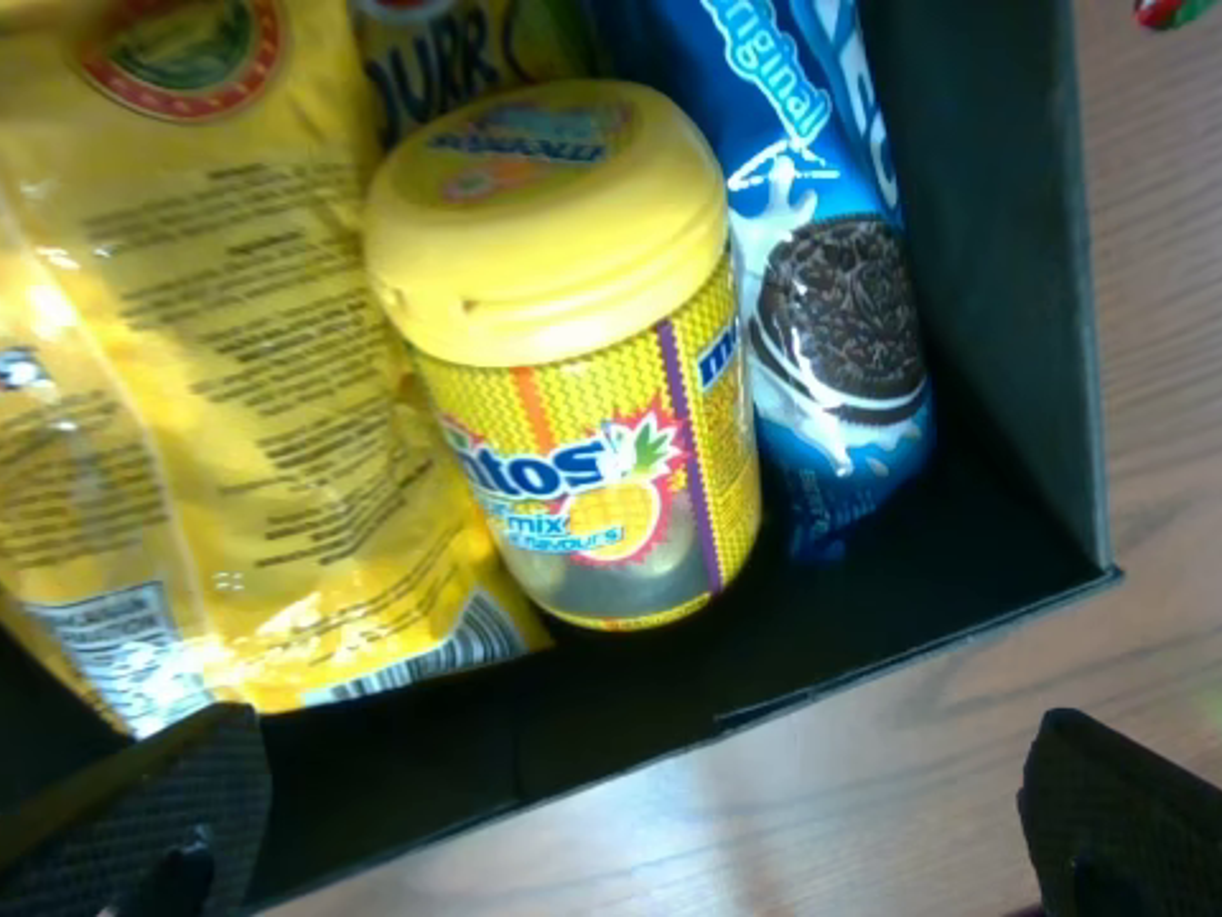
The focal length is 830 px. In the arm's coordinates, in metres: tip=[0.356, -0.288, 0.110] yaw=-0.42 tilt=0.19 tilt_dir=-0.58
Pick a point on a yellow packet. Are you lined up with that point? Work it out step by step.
Yellow packet: pixel (126, 421)
Where the gripper would land: (578, 513)
Error right in the image ~ -0.067 m
Error up in the image ~ 0.022 m
Image right, in the arm's axes = (cos(yaw), sin(yaw)) = (cos(-0.42), sin(-0.42)) = (0.913, -0.408)
Image up, in the arm's axes = (-sin(yaw), cos(yaw)) = (0.408, 0.913)
Move = error right * image right + error up * image up = -0.067 * (0.913, -0.408) + 0.022 * (0.408, 0.913) = (-0.052, 0.047) m
Goal = tip + move = (0.356, -0.288) + (-0.052, 0.047) = (0.304, -0.241) m
Length of the move = sqrt((-0.052)**2 + 0.047**2) = 0.070 m
Lined up (within 0.02 m)? 0.070 >= 0.02, so no
